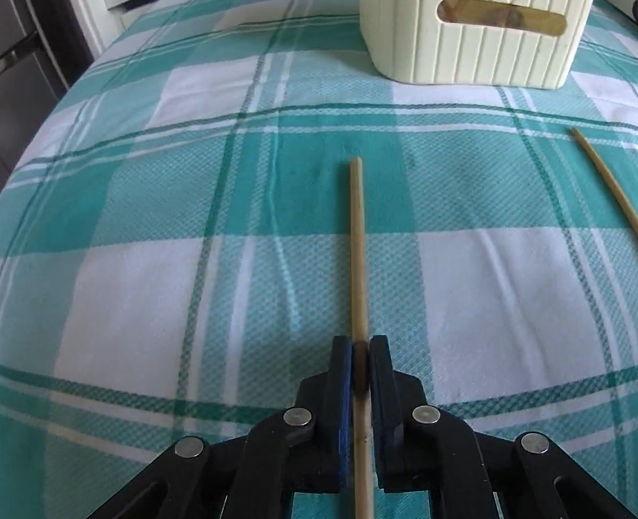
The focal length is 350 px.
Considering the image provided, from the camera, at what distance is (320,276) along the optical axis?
0.146 meters

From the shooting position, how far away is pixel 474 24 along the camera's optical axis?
0.168 m

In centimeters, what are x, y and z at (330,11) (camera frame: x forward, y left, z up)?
(29.8, -0.5, 25.6)

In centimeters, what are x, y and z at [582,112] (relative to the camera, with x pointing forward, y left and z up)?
(19.0, -19.3, 11.1)

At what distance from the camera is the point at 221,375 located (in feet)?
0.421

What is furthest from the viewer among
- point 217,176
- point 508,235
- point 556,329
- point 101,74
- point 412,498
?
point 101,74

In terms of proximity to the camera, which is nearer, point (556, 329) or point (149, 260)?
point (556, 329)

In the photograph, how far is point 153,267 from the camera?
0.518 ft

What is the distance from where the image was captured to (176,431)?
11.8cm

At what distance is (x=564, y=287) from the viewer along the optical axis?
128 millimetres

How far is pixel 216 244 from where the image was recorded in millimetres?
160

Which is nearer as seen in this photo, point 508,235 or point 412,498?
point 412,498

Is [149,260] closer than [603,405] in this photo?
No

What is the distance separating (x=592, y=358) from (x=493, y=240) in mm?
71

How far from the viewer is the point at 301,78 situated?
226 mm

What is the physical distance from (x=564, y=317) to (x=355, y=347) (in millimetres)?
91

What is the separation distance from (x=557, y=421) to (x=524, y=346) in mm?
34

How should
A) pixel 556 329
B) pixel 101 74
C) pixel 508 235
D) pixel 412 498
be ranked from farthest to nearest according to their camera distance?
pixel 101 74, pixel 508 235, pixel 556 329, pixel 412 498

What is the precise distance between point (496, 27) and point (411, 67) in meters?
0.065

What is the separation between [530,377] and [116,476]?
6.82 inches

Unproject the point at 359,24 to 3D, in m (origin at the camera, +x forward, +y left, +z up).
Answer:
(0.256, -0.031, 0.205)

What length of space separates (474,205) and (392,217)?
0.135 ft

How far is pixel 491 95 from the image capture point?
0.202 meters
